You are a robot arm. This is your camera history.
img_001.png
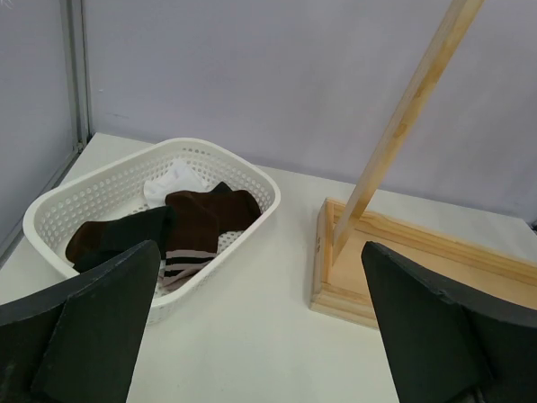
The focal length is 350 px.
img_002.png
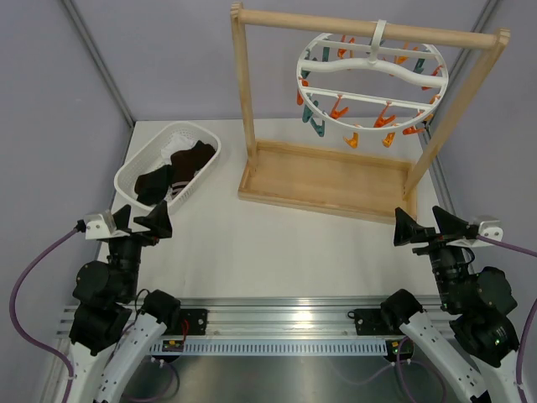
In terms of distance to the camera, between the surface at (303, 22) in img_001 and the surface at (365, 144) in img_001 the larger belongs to the surface at (365, 144) in img_001.
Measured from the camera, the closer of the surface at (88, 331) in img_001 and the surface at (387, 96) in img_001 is the surface at (88, 331) in img_001.
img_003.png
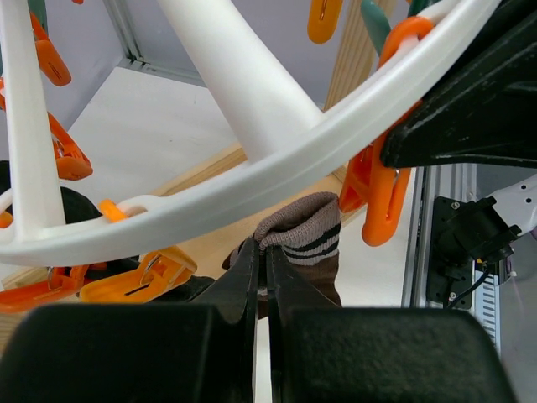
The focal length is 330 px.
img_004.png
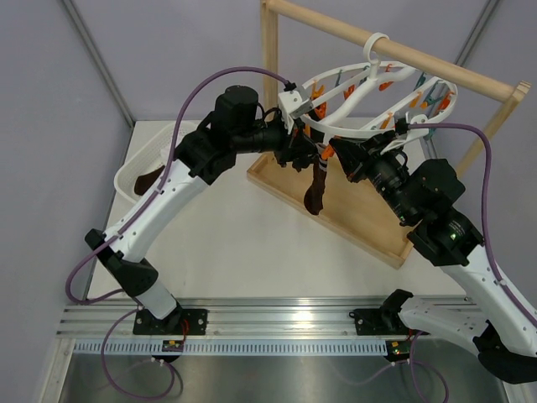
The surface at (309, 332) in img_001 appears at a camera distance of 50.3 centimetres.
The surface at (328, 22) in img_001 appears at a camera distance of 63.4 centimetres.
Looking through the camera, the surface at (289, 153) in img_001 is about 80.7 centimetres away.
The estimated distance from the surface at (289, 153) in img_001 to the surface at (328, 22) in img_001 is 28.0 centimetres.
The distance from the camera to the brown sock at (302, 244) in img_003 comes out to 13.6 centimetres.
